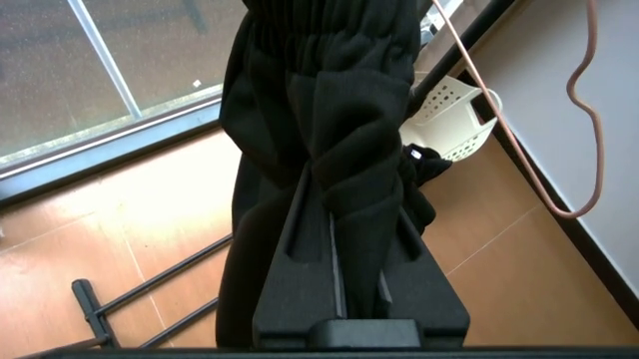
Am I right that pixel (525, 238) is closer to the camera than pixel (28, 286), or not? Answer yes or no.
No.

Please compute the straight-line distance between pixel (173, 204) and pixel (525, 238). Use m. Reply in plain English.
The real-world distance between pixel (173, 204) and pixel (525, 238) is approximately 1.529 metres.

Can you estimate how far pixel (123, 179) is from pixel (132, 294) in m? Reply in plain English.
distance from pixel (132, 294) to pixel (123, 179) is roughly 0.418 metres

